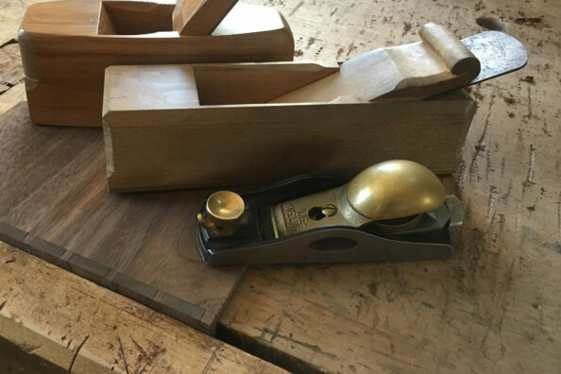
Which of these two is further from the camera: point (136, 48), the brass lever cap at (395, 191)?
point (136, 48)
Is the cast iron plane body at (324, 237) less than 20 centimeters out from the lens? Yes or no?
no
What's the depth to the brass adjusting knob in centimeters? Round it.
45 centimeters
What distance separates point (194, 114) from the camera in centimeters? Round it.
47 centimeters
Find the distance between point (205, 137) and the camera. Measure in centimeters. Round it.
48 centimeters
